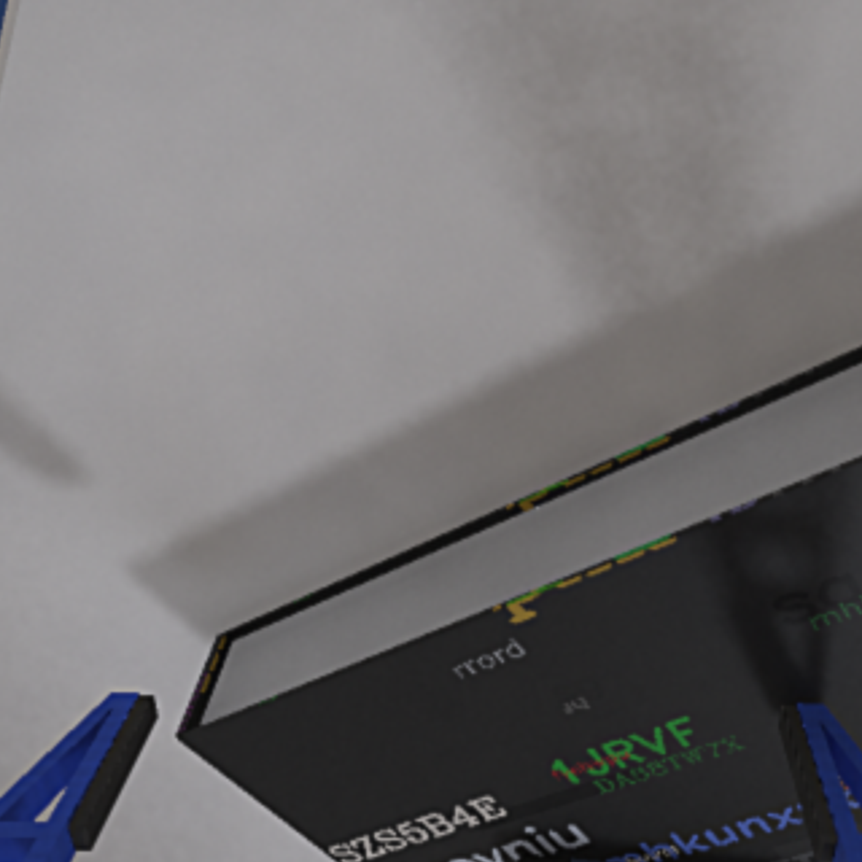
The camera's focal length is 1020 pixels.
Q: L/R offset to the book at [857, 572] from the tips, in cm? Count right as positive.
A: 5.3
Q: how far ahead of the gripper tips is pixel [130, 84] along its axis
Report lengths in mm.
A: 13
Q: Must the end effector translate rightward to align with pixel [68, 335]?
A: No.
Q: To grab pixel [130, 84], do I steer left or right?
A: left
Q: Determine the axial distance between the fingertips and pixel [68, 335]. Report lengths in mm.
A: 20
